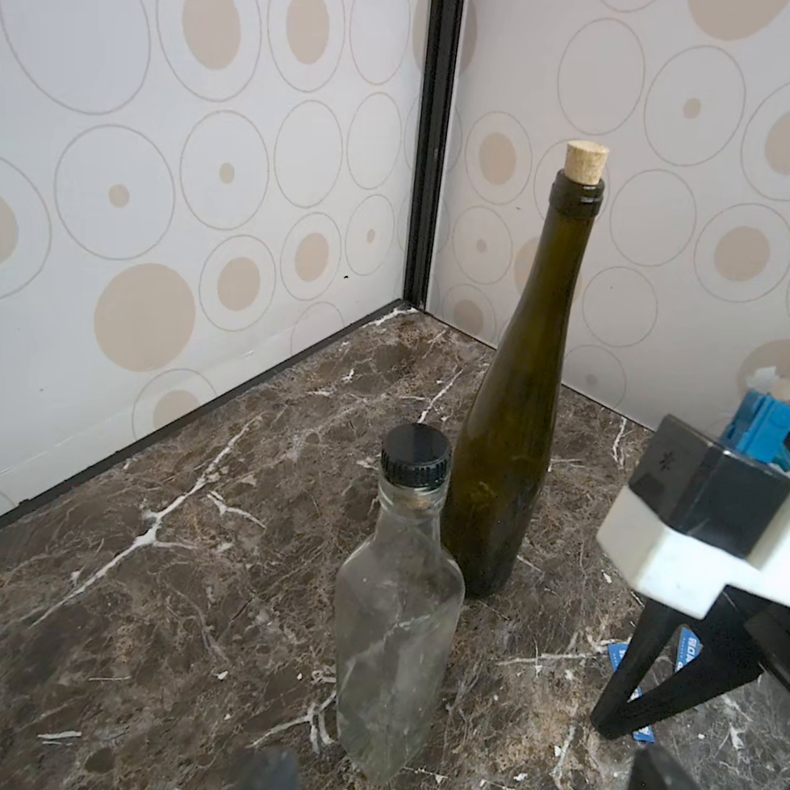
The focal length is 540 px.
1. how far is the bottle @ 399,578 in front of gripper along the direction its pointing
5.6in
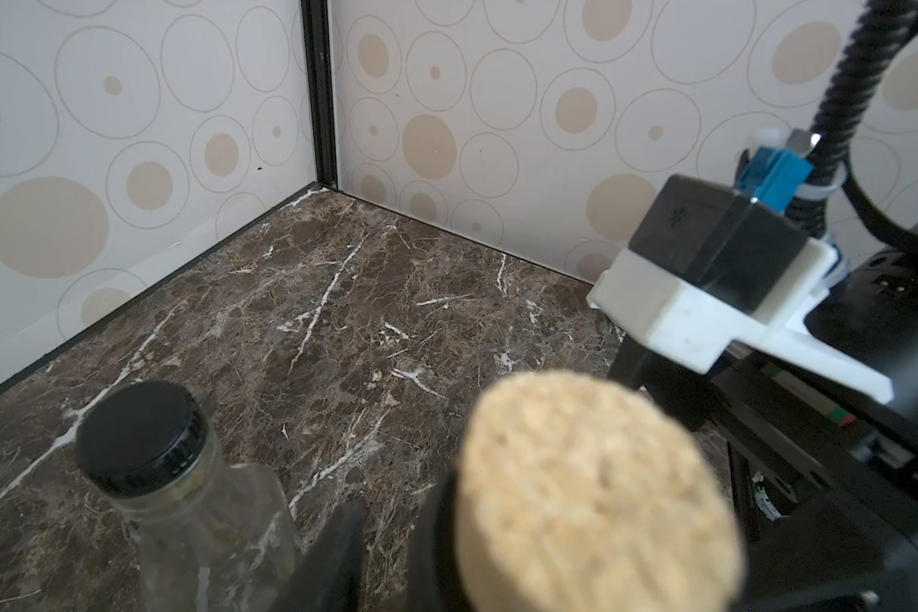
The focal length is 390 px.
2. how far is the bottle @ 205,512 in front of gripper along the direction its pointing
0.9in
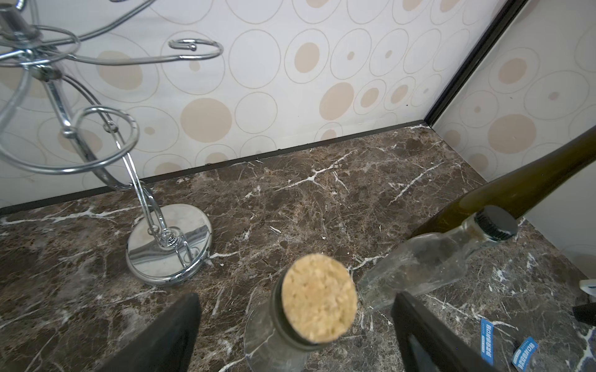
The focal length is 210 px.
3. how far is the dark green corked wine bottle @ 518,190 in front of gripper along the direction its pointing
7.2in
